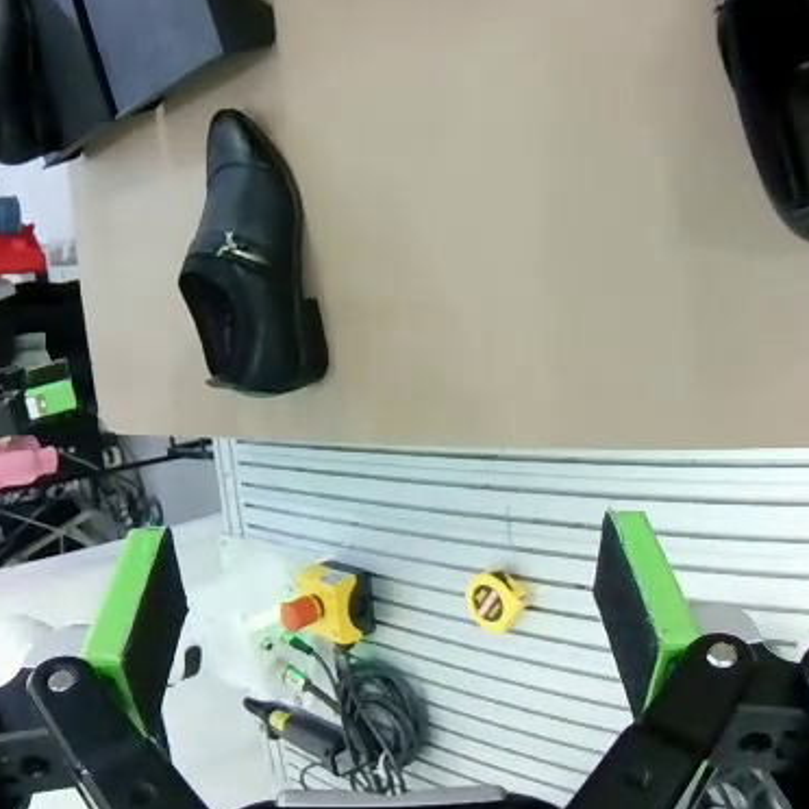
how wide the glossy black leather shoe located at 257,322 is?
10.0 cm
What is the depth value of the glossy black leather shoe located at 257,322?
64.7 cm
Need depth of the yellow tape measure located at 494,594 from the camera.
73.2 cm
